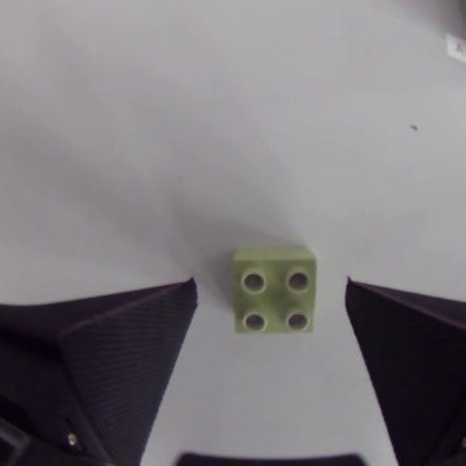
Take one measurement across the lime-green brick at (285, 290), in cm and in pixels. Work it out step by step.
Physical span ≈ 3.0 cm
Edges: (234, 290), (315, 290)
Apparent span = 315 - 234 = 81 px
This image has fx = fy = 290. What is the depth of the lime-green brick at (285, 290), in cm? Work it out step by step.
Distance = focal length * physical span / apparent span = 290 * 3.0 / 81 = 10.7 cm
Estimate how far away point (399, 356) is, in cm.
6.6
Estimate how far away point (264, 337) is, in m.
0.129
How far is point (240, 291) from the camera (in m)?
0.104
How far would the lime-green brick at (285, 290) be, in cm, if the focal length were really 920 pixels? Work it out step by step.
Distance = focal length * physical span / apparent span = 920 * 3.0 / 81 = 34.1 cm
